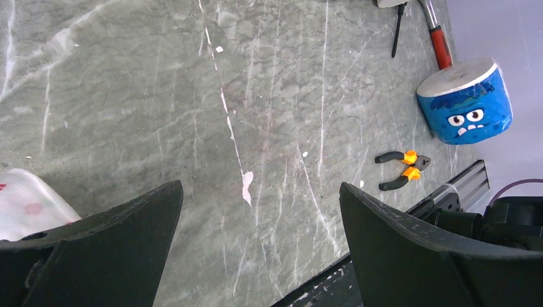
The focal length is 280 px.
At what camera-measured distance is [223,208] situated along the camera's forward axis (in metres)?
0.251

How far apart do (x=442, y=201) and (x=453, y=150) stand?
12.6 centimetres

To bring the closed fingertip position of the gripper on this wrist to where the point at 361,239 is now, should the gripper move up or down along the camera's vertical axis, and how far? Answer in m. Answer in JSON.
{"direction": "down", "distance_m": 0.018}

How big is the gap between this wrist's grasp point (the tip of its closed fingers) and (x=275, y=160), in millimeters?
141

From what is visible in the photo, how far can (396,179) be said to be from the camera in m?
0.418

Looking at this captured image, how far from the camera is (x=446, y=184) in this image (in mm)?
519

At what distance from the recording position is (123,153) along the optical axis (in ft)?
0.681

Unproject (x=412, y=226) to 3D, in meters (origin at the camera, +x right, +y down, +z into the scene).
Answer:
(0.045, 0.023, 0.087)

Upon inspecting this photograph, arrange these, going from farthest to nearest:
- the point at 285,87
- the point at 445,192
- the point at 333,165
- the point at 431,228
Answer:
1. the point at 445,192
2. the point at 333,165
3. the point at 285,87
4. the point at 431,228

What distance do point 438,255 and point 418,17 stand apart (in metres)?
0.581

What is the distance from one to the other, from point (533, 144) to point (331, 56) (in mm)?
518

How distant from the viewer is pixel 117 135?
0.676 ft

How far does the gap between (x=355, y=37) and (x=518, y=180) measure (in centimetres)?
52.5

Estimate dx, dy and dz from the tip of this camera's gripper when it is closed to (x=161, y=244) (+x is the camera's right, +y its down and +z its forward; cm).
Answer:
(-4.2, 2.2, -2.8)

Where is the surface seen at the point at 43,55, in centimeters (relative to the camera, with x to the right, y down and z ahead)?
(-15.4, -6.8, 18.4)

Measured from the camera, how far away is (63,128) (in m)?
0.187

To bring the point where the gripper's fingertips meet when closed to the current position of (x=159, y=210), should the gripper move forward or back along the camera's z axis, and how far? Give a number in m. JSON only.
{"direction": "back", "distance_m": 0.031}

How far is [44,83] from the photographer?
0.602 ft

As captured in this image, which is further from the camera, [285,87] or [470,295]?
[285,87]

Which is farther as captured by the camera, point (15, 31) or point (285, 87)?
point (285, 87)

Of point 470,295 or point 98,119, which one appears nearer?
point 470,295

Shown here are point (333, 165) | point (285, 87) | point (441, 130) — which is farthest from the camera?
point (441, 130)

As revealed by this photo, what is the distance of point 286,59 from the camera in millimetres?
312

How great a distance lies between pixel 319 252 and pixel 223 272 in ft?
0.391

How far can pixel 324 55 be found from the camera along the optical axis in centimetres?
35.0

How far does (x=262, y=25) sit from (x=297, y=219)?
0.213m

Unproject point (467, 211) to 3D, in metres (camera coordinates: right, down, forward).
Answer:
(0.407, 0.116, 0.566)
